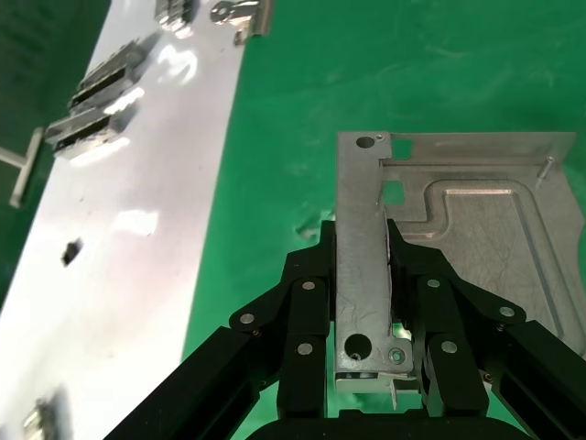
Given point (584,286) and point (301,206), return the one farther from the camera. Point (301,206).
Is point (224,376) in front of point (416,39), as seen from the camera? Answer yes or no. Yes.
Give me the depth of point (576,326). About 143 millimetres.
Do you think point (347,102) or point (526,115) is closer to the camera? Point (526,115).
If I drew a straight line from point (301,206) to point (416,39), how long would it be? About 128 millimetres.
